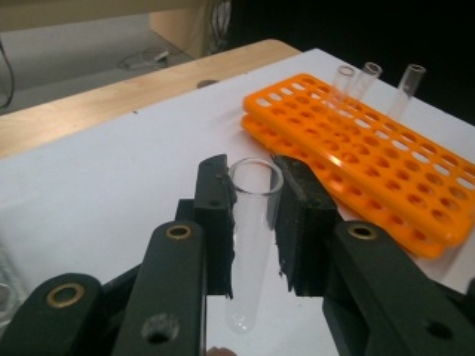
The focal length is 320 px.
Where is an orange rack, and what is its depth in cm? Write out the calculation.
Location: (400, 180)
Edges: (244, 99), (473, 225)
Apparent span = sqrt((473 - 244)^2 + (225 - 99)^2) = 261 px
Real span: about 24.3 cm
Distance from the camera = focal length * real span / apparent span = 320 * 24.3 / 261 = 29.8 cm
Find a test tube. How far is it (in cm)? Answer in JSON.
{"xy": [254, 172], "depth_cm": 10.1}
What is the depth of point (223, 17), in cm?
177.2
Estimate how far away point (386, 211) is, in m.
0.300
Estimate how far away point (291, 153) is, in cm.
34.7
